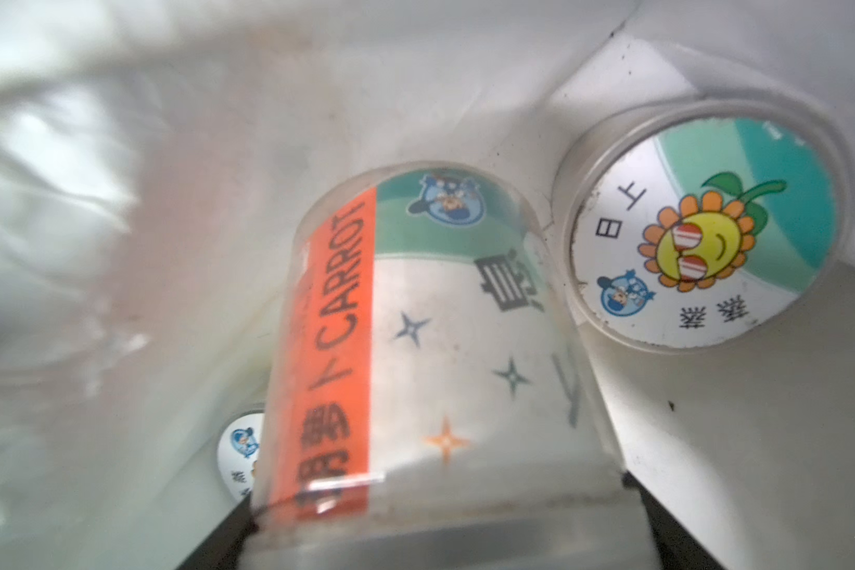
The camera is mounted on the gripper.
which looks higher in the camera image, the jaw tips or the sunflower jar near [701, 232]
the sunflower jar near [701, 232]
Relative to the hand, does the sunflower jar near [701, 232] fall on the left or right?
right
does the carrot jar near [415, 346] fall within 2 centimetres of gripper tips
no
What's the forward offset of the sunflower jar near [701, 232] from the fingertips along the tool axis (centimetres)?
4.9 centimetres
